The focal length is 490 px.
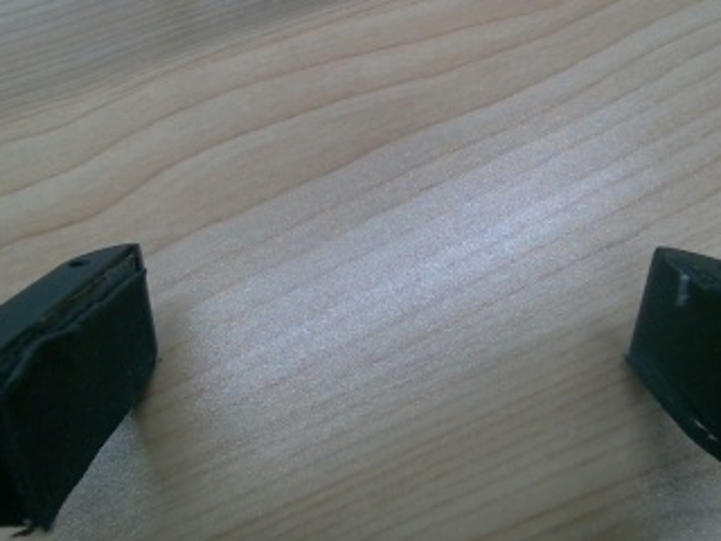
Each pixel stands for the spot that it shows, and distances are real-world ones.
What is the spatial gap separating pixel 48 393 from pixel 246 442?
0.126 feet

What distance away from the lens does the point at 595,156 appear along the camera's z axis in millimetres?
115

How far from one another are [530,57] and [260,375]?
104 millimetres

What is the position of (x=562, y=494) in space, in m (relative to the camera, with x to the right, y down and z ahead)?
(0.036, 0.040, 0.087)

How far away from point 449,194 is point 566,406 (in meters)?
0.051

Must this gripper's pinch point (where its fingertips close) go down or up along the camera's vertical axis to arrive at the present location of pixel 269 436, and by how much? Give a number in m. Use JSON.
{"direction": "down", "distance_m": 0.029}

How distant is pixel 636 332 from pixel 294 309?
65 mm

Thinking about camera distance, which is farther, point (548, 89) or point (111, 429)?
point (548, 89)

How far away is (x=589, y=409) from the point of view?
0.093m

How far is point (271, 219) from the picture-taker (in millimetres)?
107

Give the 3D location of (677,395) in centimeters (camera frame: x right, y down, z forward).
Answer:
(5.0, 2.0, 7.7)

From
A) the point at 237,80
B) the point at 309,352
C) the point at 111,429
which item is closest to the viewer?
the point at 111,429

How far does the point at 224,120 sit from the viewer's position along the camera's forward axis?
0.385 feet

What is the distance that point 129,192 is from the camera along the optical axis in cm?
11.0

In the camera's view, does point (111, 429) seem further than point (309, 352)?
No

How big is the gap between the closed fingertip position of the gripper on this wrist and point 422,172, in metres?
0.025

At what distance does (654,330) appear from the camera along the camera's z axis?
80 mm

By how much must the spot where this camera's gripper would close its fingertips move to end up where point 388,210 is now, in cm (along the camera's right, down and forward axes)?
(-0.4, -1.5, -0.3)

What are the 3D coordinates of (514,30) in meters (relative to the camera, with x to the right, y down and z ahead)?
(0.041, -0.065, 0.131)

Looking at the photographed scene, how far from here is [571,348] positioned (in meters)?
0.098

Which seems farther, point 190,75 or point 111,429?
point 190,75

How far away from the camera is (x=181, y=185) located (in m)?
0.110

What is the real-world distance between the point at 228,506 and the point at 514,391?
0.057 meters

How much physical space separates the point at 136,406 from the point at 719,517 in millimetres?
108

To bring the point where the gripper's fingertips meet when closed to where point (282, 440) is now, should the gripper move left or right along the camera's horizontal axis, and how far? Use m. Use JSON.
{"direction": "left", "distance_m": 0.025}

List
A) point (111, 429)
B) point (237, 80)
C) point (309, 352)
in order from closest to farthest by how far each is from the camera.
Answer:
point (111, 429) → point (309, 352) → point (237, 80)

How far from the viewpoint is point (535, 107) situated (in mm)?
121
